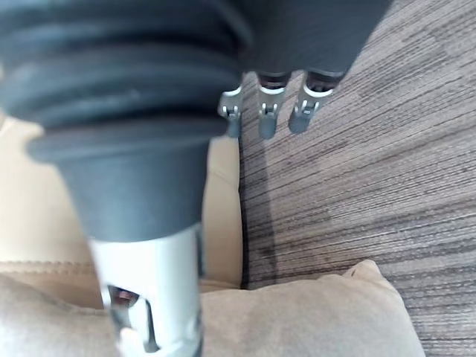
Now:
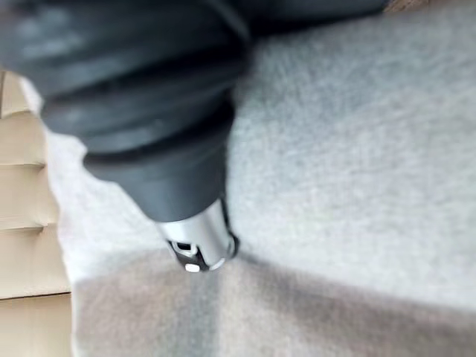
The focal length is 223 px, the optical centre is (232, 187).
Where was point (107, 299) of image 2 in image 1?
out of view
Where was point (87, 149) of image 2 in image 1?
moved
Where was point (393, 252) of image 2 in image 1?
out of view
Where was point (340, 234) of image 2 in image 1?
out of view
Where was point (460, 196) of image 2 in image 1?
out of view
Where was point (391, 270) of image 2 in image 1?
out of view
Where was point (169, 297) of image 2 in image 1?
out of view
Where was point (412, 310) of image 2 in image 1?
out of view
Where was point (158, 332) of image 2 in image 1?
out of view
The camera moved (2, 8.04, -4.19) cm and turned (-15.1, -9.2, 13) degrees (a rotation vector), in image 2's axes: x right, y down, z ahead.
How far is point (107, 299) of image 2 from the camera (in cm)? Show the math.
Match in image 1: out of view, so can't triangulate
Depth by eye ≈ 11.4 cm
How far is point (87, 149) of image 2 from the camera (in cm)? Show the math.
Match in image 1: it moved, so can't triangulate
Depth by eye ≈ 10.0 cm
